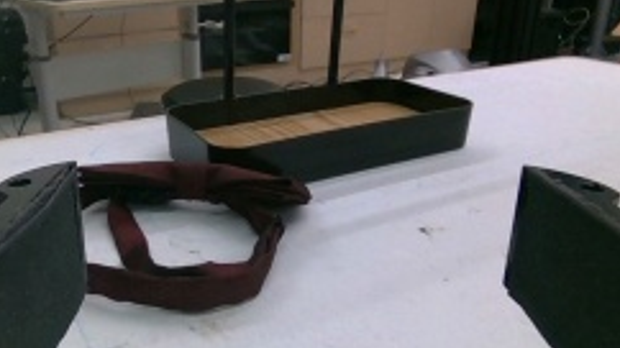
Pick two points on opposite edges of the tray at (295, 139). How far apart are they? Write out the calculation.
True size ≈ 20.2 cm
Edges: (170, 152), (470, 112)
Size in pixels = √((470 - 170)² + (152 - 112)²) = 303 px
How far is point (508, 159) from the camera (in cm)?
36.7
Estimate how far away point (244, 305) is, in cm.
22.3
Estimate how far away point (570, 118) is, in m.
0.448
